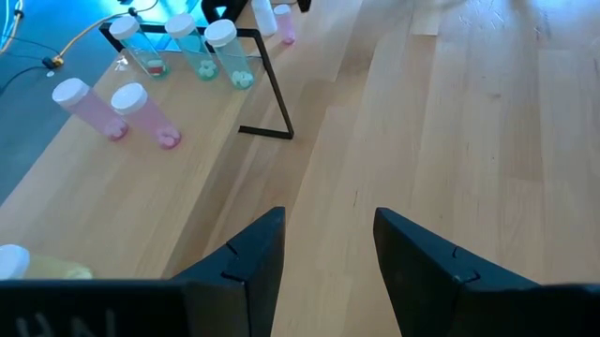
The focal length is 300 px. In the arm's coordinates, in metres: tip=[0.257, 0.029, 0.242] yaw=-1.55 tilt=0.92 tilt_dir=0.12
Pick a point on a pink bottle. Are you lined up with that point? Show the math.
Pink bottle: pixel (73, 95)
Going straight down, the gripper lands at: (346, 315)
Gap right in the picture: about -0.211 m
Gap up in the picture: about 0.147 m
Picture right, in the arm's axes = (cos(yaw), sin(yaw)) = (cos(-1.55), sin(-1.55)) = (0.021, -1.000)
Picture up, in the arm's axes = (-sin(yaw), cos(yaw)) = (1.000, 0.021)
Move = gap right * picture right + gap up * picture up = -0.211 * (0.021, -1.000) + 0.147 * (1.000, 0.021) = (0.143, 0.214) m
Goal = tip + move = (0.257, 0.029) + (0.143, 0.214) = (0.400, 0.243) m
Distance to move = sqrt(0.143^2 + 0.214^2) = 0.257 m
Lined up (within 0.02 m)? 0.257 >= 0.02, so no
